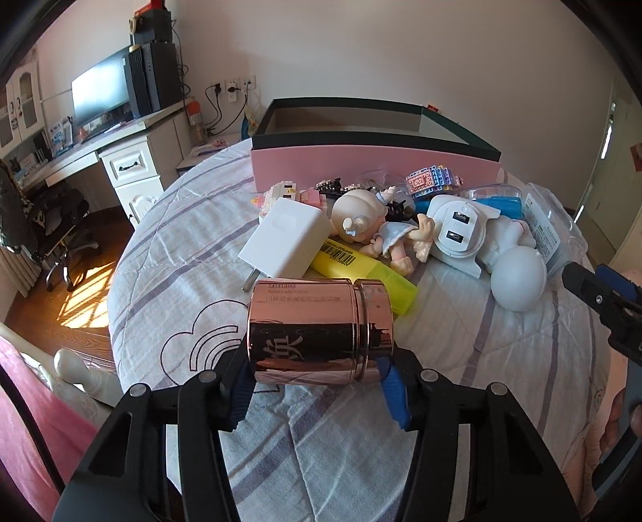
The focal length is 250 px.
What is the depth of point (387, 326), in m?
0.083
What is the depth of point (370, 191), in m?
0.199
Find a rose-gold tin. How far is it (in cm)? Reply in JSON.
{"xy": [319, 330], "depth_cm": 8.0}
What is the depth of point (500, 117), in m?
1.136
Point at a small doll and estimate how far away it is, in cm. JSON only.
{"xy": [360, 213], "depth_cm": 16.0}
